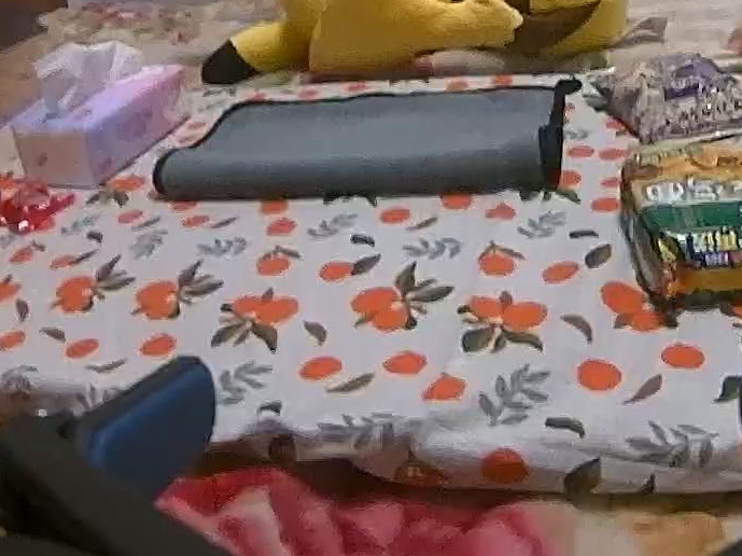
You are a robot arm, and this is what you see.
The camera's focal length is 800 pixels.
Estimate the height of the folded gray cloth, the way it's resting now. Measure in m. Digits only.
0.032
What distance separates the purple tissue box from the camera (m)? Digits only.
0.593
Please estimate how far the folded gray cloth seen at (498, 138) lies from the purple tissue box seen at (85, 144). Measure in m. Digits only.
0.334
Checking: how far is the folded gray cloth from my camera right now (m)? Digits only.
0.575
